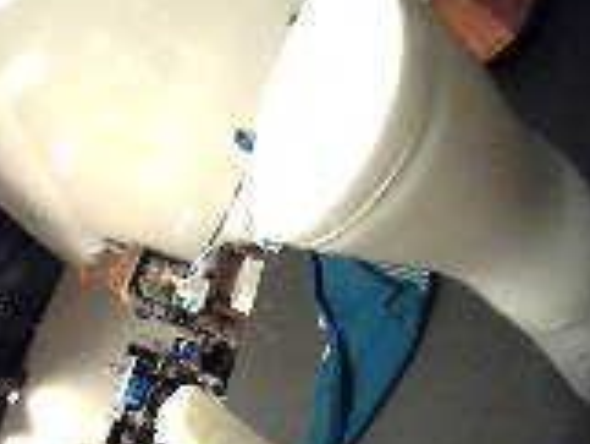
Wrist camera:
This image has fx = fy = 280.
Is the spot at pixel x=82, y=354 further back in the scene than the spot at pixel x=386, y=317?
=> yes
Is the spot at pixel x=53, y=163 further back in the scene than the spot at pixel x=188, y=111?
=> yes
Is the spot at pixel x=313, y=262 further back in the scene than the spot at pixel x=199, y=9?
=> no
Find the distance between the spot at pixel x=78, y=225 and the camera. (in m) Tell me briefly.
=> Somewhere near 2.237 m.
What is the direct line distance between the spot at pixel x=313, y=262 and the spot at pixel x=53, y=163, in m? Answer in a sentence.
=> The distance is about 1.894 m.
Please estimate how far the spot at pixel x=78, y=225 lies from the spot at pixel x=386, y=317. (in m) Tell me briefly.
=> Somewhere around 2.972 m.
